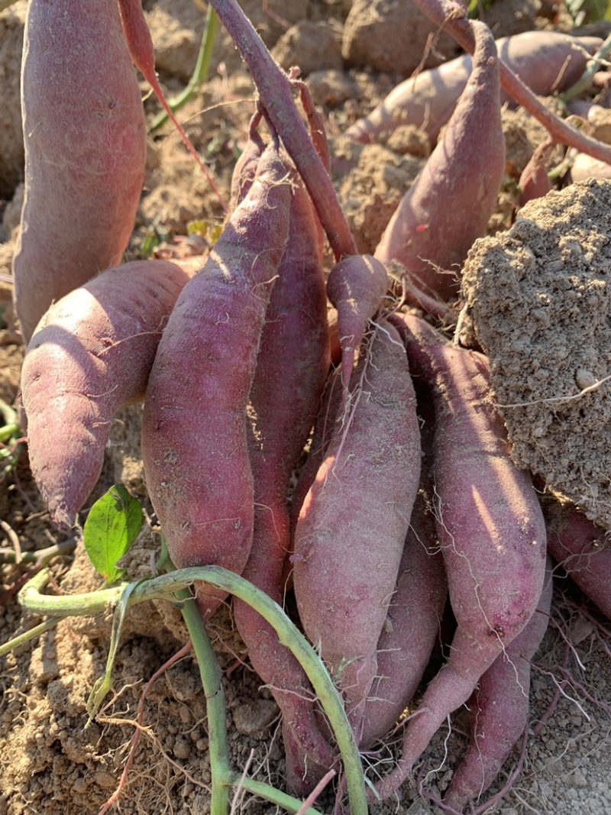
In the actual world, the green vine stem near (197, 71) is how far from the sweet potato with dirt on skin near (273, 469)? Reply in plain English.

Around 26.4 cm, point to point.

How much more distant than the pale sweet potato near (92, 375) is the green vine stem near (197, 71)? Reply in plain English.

Looks like 19.0 cm.

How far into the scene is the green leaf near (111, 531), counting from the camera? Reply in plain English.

Somewhere near 32.7 cm.

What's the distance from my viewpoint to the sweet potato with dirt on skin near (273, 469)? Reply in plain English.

Roughly 35.6 cm.

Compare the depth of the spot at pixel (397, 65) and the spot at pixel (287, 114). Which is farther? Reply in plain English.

It would be the spot at pixel (397, 65).

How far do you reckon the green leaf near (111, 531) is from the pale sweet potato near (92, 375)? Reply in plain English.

Somewhere around 5.4 cm.

